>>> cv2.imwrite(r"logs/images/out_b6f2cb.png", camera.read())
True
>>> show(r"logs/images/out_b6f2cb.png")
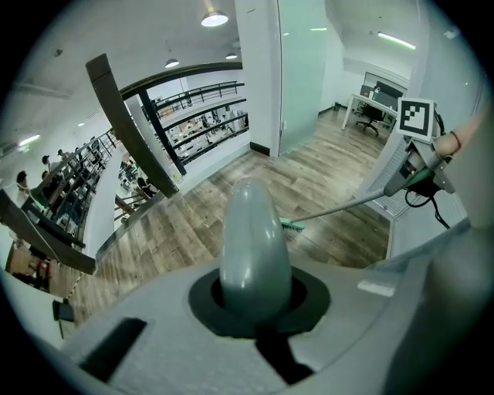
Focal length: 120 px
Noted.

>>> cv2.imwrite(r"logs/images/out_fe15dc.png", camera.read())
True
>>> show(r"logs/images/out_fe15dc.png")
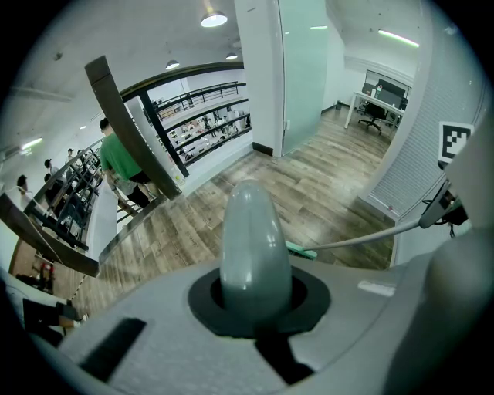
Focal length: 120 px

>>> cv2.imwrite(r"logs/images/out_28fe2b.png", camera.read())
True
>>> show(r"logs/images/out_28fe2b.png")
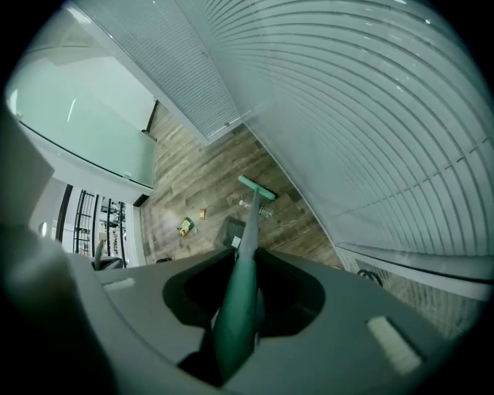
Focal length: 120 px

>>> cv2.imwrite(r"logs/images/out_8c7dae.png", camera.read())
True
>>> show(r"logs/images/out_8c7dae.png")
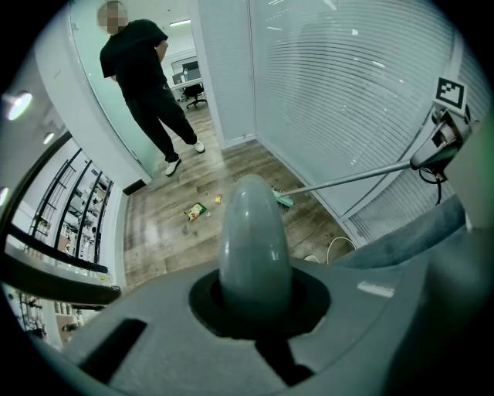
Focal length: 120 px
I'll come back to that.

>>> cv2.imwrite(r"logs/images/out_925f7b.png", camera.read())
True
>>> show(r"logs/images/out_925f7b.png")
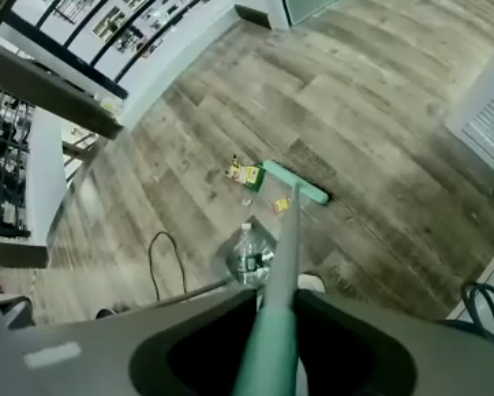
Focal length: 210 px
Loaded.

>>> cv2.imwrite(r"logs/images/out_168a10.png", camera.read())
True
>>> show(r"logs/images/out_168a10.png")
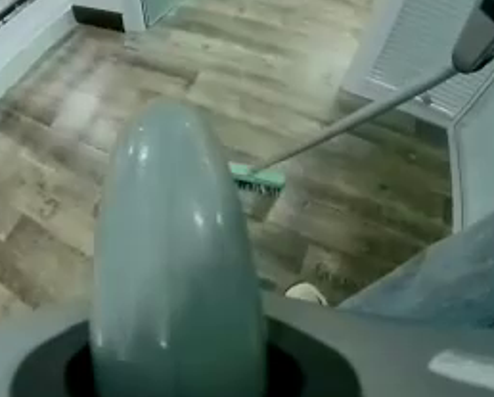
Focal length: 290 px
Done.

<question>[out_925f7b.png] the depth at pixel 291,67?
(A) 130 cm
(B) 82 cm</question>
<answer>B</answer>
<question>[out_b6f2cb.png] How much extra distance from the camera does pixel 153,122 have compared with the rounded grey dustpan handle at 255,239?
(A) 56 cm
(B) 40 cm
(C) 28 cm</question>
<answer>A</answer>
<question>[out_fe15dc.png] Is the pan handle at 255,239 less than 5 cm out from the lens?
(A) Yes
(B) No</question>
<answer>B</answer>
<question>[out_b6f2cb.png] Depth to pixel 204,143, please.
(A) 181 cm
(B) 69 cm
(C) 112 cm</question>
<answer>C</answer>
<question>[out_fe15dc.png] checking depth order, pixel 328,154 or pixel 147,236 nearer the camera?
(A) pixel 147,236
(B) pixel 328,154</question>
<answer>A</answer>
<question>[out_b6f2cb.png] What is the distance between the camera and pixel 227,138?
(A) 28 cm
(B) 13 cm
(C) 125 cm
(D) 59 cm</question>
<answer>C</answer>
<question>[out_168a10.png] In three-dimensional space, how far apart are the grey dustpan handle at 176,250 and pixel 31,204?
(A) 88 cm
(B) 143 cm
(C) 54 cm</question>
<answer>A</answer>
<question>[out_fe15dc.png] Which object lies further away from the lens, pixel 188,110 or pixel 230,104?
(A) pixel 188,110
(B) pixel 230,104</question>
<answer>A</answer>
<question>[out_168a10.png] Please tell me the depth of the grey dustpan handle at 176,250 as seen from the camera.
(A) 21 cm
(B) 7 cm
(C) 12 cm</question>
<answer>B</answer>
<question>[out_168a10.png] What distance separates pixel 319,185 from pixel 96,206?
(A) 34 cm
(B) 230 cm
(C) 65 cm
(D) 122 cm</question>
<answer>C</answer>
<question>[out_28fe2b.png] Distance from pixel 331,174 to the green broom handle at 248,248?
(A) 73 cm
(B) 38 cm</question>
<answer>B</answer>
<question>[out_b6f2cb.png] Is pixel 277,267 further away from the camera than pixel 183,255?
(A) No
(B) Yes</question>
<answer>A</answer>
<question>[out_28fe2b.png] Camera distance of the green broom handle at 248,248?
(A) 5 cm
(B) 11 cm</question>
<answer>B</answer>
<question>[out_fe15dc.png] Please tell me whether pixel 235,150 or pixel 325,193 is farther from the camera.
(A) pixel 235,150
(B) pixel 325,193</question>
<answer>A</answer>
